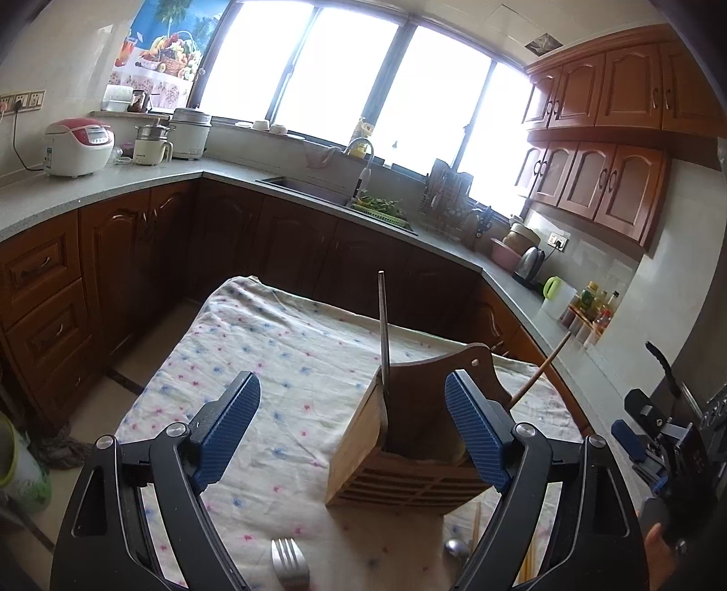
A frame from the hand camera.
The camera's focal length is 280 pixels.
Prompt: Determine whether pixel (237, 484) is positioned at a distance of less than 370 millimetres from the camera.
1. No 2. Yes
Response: 2

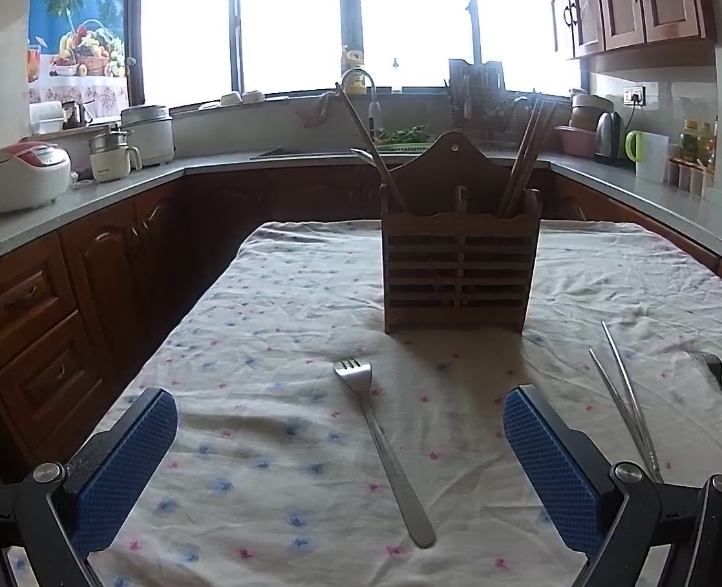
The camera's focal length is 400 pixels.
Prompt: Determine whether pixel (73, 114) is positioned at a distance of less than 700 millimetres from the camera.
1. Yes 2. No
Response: 2

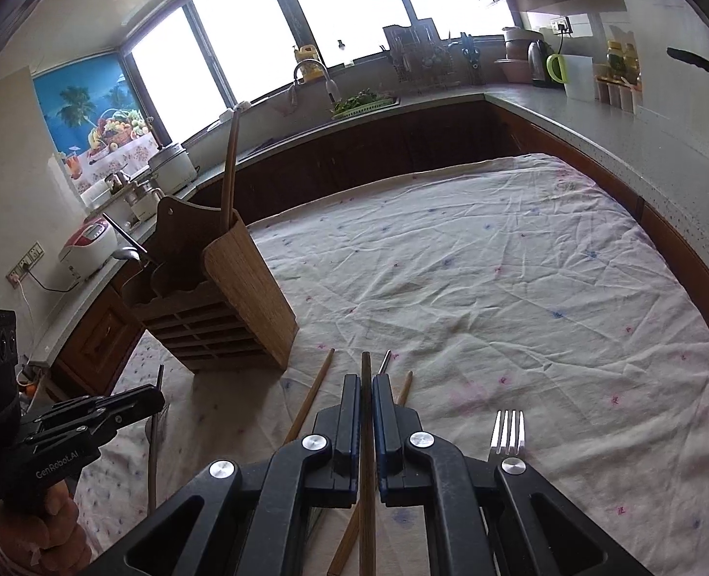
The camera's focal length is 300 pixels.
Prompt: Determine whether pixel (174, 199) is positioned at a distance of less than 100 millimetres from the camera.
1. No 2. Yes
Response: 1

